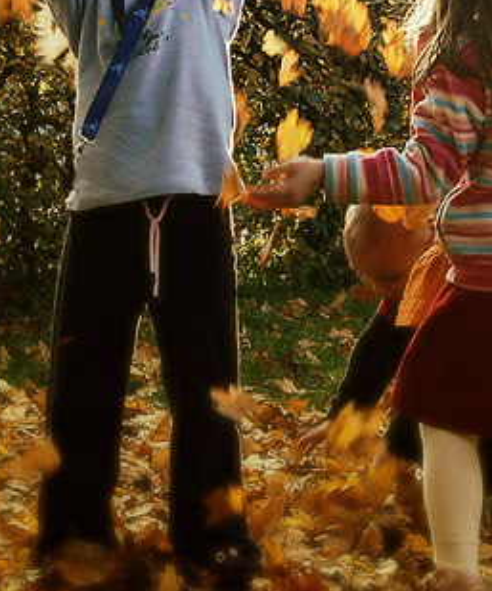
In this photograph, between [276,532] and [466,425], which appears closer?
[466,425]

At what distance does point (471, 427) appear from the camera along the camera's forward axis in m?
2.57

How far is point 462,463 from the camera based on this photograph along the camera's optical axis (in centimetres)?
262

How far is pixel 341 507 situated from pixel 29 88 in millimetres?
2110

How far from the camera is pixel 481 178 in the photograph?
2532 millimetres

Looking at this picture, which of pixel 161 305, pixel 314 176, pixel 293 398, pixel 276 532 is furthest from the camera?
pixel 293 398

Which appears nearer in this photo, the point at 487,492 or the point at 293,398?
the point at 487,492

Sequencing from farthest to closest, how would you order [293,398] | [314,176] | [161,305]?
[293,398] > [161,305] > [314,176]

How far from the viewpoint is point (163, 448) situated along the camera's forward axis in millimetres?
4139

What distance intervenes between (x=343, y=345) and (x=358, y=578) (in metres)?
2.03

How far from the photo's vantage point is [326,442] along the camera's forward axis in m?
3.74

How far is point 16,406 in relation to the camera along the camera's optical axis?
4.47m

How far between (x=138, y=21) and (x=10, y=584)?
1.25m

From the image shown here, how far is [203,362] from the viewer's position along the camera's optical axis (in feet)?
9.41

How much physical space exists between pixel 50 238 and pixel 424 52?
2.67 metres

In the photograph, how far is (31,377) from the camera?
185 inches

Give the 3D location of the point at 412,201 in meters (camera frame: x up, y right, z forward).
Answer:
(0.17, 0.30, 2.45)

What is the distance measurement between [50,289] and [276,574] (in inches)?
92.2

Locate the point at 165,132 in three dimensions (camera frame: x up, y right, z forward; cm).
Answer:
(33, -16, 274)

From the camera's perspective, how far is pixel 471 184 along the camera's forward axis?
255 cm

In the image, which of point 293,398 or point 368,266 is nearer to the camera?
point 368,266

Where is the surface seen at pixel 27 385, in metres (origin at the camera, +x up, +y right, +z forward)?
(-0.29, -0.72, 4.62)

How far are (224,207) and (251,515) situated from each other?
94 centimetres
